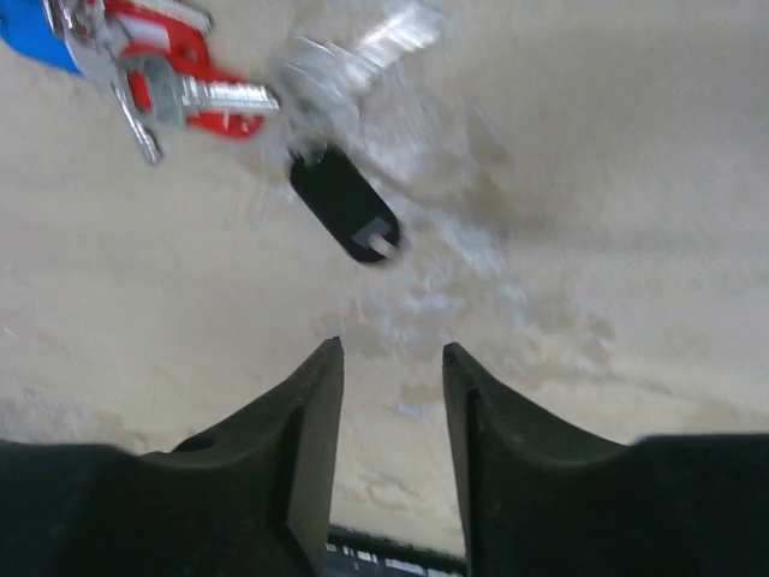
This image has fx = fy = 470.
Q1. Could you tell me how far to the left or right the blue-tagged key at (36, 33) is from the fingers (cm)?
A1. Left by 11.7 centimeters.

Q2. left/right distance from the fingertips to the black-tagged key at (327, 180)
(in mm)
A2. Left by 21 millimeters.

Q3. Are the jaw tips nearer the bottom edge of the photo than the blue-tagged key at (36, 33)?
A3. Yes.

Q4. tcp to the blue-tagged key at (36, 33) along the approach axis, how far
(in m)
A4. About 0.083 meters.

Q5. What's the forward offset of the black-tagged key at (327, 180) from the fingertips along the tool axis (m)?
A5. About 0.047 meters.

